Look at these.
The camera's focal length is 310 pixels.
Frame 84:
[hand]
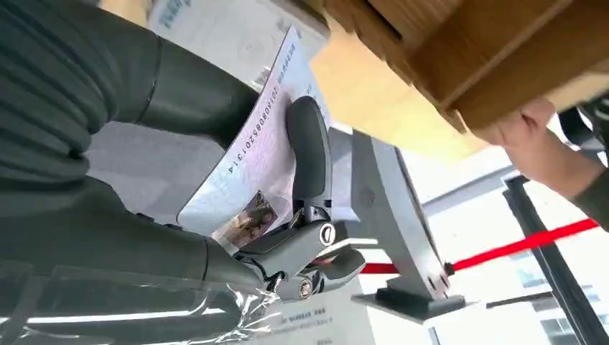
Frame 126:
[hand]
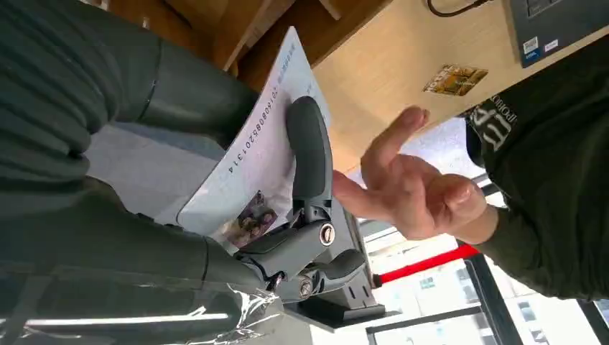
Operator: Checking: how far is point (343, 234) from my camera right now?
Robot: 142.0 cm.
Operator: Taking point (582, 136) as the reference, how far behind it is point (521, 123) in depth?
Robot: 10.9 cm.
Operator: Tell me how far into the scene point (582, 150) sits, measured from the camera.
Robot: 52.4 cm.
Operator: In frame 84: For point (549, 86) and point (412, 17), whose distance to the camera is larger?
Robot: Point (412, 17).
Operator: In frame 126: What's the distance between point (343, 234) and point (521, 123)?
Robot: 91.0 cm.
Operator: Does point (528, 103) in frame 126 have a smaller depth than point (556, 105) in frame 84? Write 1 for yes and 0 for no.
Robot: 0
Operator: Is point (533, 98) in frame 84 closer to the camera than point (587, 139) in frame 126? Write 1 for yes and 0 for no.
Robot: 1
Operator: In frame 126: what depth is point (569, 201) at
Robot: 52.8 cm.
